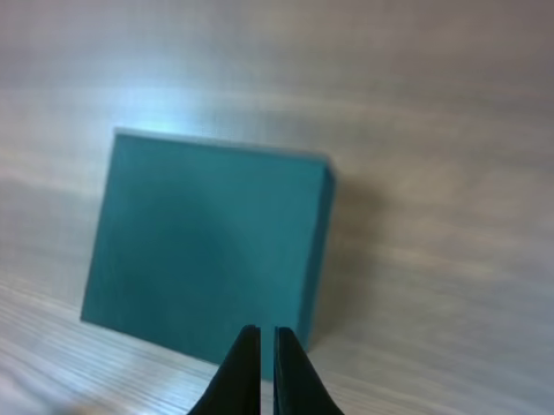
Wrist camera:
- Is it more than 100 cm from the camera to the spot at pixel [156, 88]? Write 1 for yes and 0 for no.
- 0
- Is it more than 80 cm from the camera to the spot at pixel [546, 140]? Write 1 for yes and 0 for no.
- 0
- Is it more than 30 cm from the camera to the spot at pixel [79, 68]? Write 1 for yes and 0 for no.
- 1
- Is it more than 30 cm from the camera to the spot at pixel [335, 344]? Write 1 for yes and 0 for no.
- 1
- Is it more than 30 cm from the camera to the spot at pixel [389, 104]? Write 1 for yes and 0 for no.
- 1
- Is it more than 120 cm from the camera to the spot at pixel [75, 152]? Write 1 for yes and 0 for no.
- 0
